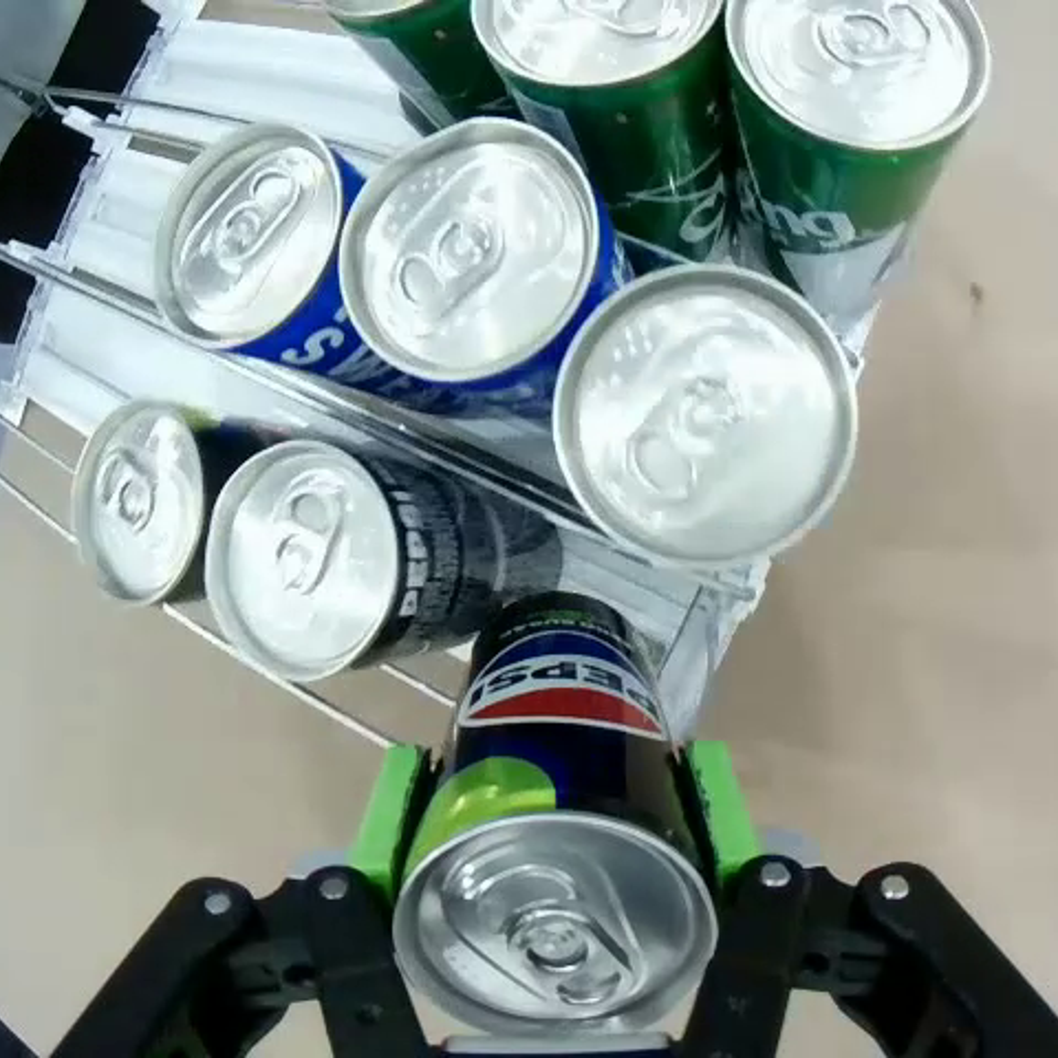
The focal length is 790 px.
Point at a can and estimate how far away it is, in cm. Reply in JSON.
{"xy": [552, 909], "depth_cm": 10.7}
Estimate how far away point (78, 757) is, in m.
0.346
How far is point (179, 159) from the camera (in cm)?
31.7
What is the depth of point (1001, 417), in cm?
24.6
